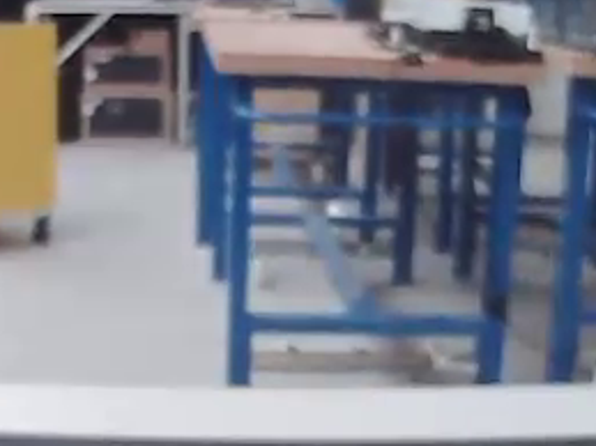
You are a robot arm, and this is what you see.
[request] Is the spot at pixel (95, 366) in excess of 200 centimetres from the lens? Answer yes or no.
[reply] yes
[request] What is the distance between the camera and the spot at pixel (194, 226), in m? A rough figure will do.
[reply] about 5.13 metres
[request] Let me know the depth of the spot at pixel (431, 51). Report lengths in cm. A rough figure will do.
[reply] about 319 centimetres
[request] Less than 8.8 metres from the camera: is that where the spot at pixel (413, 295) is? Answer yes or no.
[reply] yes
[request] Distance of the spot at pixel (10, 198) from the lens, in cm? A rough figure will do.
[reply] about 474 centimetres
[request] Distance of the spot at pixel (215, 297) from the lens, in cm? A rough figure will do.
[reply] about 424 centimetres
